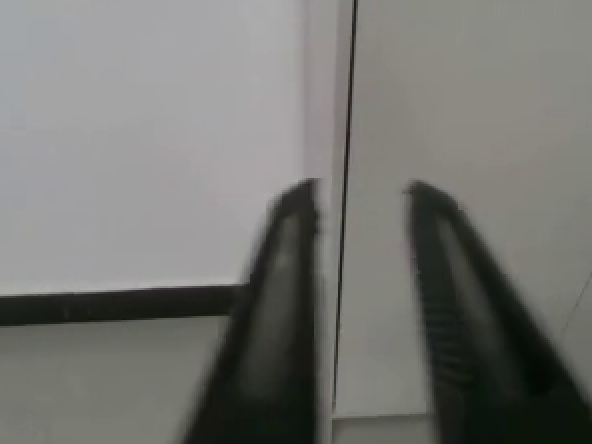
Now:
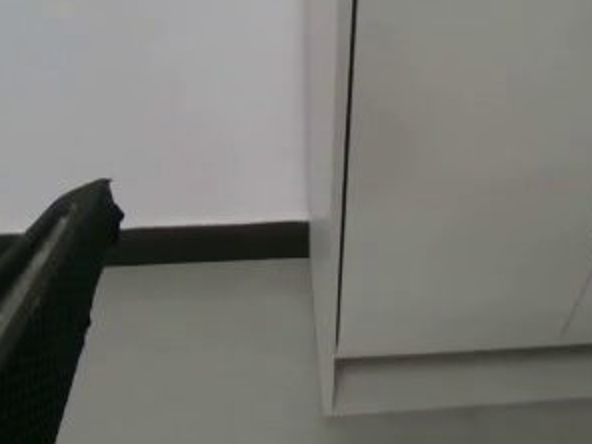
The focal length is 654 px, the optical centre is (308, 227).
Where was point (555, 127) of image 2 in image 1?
[516, 250]
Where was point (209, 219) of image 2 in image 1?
[218, 280]
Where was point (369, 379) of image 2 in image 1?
[361, 429]
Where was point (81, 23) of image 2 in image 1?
[107, 124]
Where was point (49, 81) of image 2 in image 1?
[77, 170]
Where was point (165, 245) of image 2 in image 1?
[178, 302]
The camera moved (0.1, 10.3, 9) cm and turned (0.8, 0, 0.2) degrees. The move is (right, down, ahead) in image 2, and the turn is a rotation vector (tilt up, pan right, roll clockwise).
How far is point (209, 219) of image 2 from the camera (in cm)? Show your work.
Same point in image 1: (218, 280)
Lens distortion: small
Without the rotation = (218, 280) rotated by (-0.8, 0, -0.2) degrees = (218, 290)
Parallax in y = 290 − 219 = 71 px
Pixels from centre = 290 − 227 = 63 px
Depth = (focal length × move down − pixels from centre × move ahead) ÷ parallax = (654 × 10.3 − 63 × 9) ÷ 71 = (6736.2 − 567) ÷ 71 = 6169.2 ÷ 71 = 86.9 cm
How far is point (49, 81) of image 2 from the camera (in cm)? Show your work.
Same point in image 1: (77, 170)
Lens distortion: small
Without the rotation = (77, 170) rotated by (-0.8, 0, -0.2) degrees = (77, 180)
Parallax in y = 180 − 81 = 99 px
Pixels from centre = 180 − 227 = -47 px
Depth = (focal length × move down − pixels from centre × move ahead) ÷ parallax = (654 × 10.3 − (-47) × 9) ÷ 99 = (6736.2 − (-423)) ÷ 99 = 7159.2 ÷ 99 = 72.3 cm
